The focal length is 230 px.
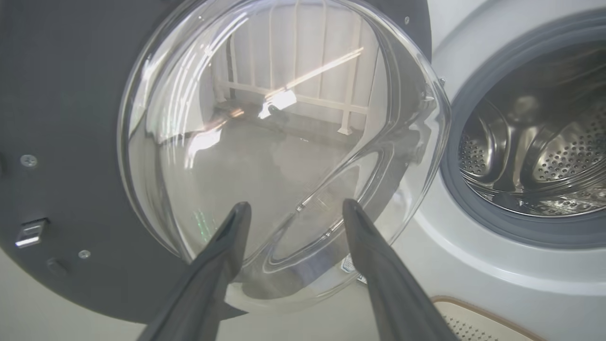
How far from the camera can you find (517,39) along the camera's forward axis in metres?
0.280

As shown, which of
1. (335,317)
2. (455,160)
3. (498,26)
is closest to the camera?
(498,26)

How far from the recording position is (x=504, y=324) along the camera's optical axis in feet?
1.359

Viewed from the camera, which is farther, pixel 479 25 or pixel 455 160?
pixel 455 160

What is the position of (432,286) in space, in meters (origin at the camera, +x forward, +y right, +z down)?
(0.492, 0.276, 0.257)

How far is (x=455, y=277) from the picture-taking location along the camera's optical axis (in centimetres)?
45.5

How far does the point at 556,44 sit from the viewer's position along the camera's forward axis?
0.261 m

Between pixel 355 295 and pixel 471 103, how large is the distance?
1.612ft

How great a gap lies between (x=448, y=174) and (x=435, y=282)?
247 millimetres

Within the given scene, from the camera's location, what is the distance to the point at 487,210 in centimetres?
38.9

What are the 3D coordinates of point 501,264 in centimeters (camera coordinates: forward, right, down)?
(40.7, 35.6, 17.6)

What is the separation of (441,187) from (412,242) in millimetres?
134

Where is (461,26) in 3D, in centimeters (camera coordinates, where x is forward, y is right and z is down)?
(30.6, 21.4, -18.9)

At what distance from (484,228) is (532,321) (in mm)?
201

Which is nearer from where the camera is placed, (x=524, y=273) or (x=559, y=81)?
(x=559, y=81)

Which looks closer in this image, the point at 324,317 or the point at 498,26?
the point at 498,26

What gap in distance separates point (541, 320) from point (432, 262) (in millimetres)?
202

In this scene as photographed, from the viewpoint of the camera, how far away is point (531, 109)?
0.329m

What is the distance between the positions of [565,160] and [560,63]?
0.161m

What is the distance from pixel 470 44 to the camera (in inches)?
12.15

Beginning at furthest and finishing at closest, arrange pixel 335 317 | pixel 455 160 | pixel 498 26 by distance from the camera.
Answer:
pixel 335 317 > pixel 455 160 > pixel 498 26

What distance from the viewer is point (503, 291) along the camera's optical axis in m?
0.412

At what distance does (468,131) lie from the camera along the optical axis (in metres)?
0.370
